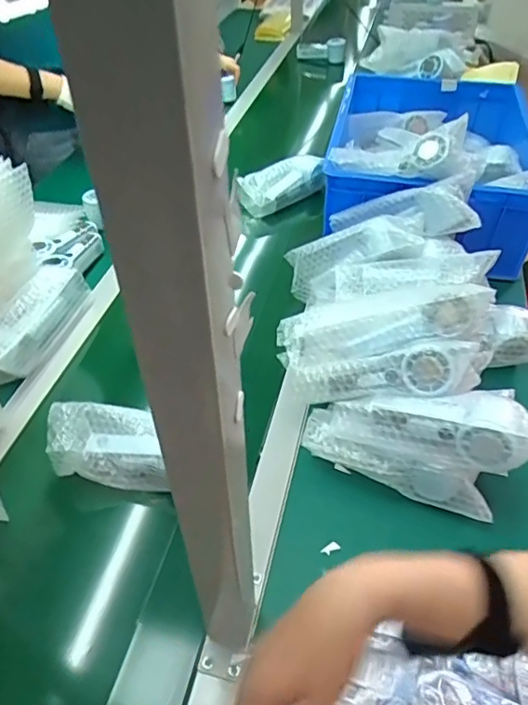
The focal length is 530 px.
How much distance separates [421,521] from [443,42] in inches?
43.58

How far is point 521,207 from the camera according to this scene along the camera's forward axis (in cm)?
76.6

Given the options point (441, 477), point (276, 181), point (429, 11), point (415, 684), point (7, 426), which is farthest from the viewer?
point (429, 11)

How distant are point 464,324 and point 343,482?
223mm

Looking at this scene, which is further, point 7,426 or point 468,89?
point 468,89

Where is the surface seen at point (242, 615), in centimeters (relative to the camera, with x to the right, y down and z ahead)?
(-2.1, 24.9, 50.5)

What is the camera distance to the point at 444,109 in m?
1.024

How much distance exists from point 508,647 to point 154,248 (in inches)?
13.00

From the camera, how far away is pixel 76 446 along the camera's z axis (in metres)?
0.590

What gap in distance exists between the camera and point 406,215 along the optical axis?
0.764 m

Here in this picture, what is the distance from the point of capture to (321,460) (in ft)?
2.003

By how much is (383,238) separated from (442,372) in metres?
0.237

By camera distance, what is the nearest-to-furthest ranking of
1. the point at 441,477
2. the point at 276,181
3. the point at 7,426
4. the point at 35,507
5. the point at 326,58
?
the point at 441,477, the point at 7,426, the point at 35,507, the point at 276,181, the point at 326,58

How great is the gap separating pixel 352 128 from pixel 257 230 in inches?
10.09

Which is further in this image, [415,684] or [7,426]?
[7,426]

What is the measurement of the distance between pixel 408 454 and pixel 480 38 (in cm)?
134.0

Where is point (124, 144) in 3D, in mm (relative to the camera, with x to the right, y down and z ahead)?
(-45, -66, 170)

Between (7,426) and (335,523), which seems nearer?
(335,523)

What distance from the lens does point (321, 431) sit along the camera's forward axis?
2.001 feet

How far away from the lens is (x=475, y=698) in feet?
1.402

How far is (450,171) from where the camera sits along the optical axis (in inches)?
29.49

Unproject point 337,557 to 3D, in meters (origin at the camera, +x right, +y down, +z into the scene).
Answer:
(0.077, 0.214, 0.557)

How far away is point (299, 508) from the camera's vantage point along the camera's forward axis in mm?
580
